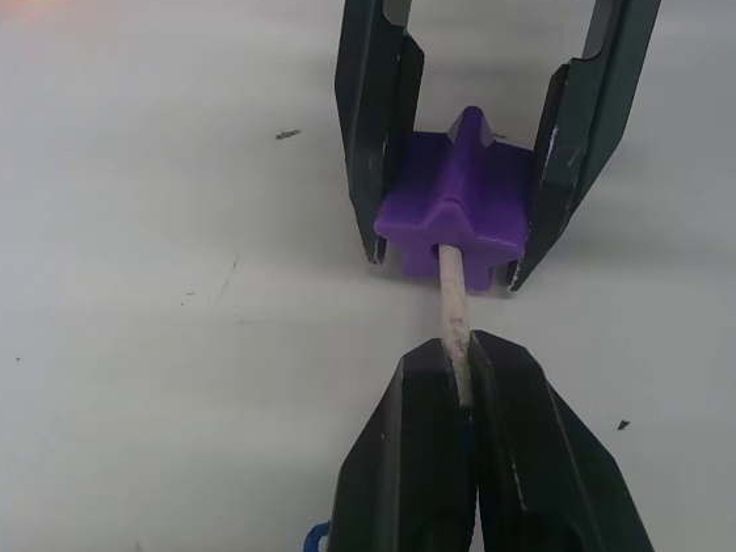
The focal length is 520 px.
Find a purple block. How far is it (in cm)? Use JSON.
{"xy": [458, 207], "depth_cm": 10.6}
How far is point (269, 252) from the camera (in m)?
0.136
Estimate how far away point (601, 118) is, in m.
0.100
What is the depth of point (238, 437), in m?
0.113
